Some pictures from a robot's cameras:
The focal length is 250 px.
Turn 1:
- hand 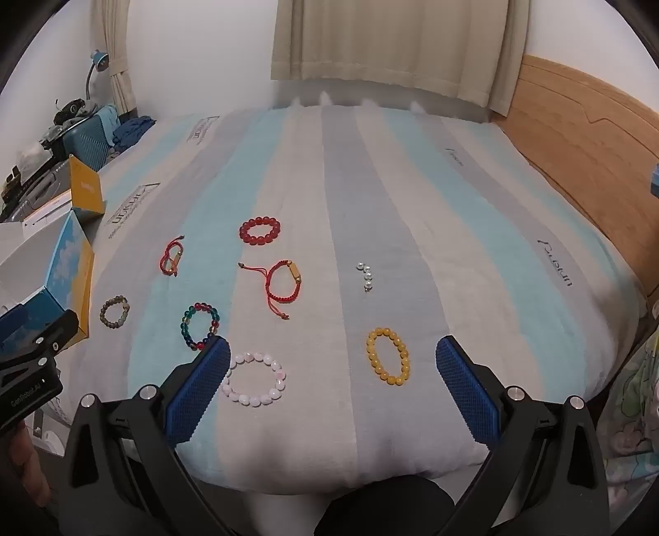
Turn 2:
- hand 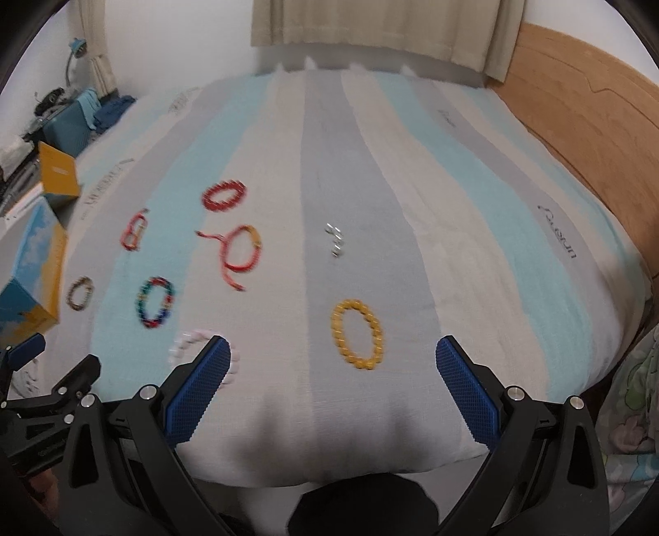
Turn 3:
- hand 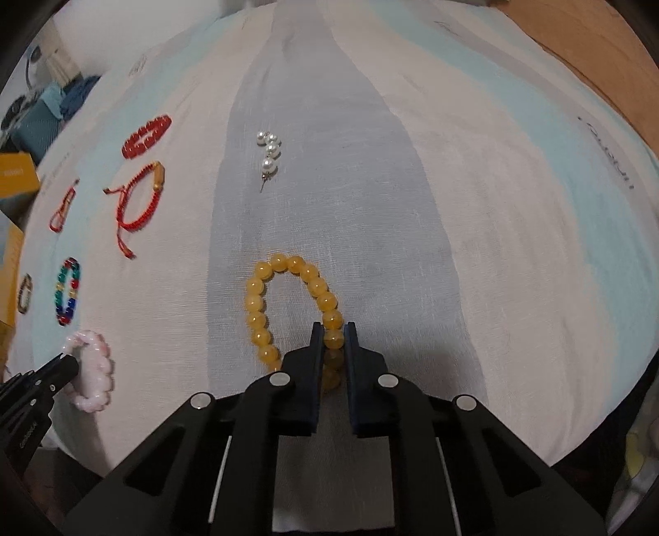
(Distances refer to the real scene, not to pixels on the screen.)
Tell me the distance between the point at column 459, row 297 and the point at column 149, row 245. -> around 20.8 centimetres
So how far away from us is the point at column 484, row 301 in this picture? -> around 12.5 centimetres
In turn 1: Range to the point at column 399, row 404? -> around 24.9 centimetres
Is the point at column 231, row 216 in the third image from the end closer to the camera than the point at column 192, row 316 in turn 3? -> no
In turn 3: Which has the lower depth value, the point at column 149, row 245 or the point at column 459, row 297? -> the point at column 459, row 297
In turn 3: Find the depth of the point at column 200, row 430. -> around 4.8 centimetres
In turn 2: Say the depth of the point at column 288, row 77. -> around 84.2 centimetres
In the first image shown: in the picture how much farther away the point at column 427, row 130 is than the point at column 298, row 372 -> around 68.3 centimetres
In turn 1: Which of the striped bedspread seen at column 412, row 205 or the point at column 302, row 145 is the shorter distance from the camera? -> the striped bedspread seen at column 412, row 205
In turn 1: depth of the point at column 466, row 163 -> around 77.8 centimetres
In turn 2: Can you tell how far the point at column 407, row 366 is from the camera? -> around 23.4 centimetres
